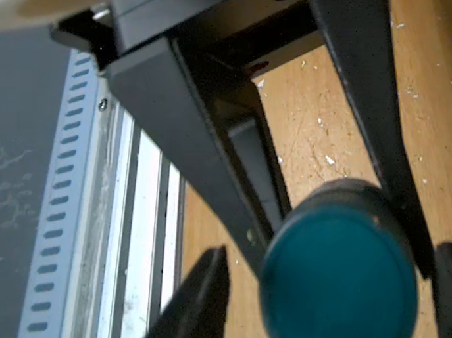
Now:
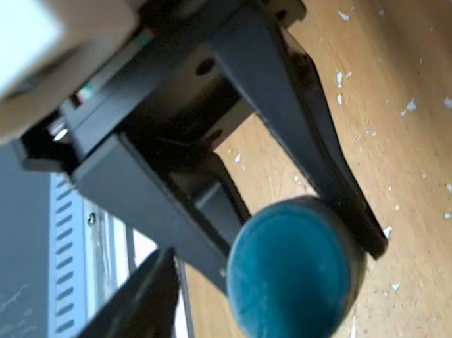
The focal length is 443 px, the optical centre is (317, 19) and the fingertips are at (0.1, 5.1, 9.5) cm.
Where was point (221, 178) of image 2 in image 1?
[256, 115]
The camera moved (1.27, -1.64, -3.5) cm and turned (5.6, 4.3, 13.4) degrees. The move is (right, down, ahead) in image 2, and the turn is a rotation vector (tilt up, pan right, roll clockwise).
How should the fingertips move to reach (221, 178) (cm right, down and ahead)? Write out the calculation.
Match in image 1: (256, 115)
Lens distortion: small, but non-square pixels can throw off triangulation
Depth ≈ 17.1 cm
Right of the camera ≈ -3.7 cm
Down from the camera ≈ 5.8 cm
Offset = (right, down, depth) − fingertips = (-3.7, 5.8, 17.1) − (0.1, 5.1, 9.5) = (-3.8, 0.7, 7.6) cm
Between the fingers? no
